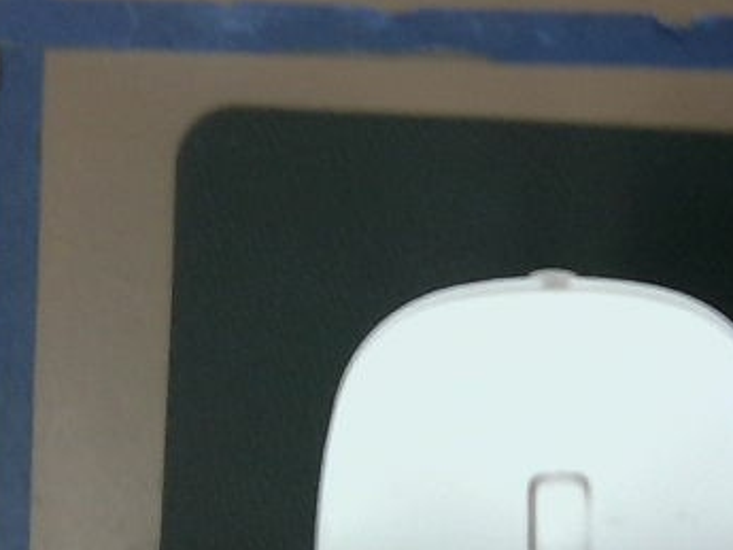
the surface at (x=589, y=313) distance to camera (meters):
0.121
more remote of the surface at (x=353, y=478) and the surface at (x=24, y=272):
surface at (x=24, y=272)
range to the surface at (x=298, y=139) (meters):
0.190
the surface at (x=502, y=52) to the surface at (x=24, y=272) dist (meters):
0.101
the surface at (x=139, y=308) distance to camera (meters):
0.195
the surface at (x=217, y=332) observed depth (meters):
0.193
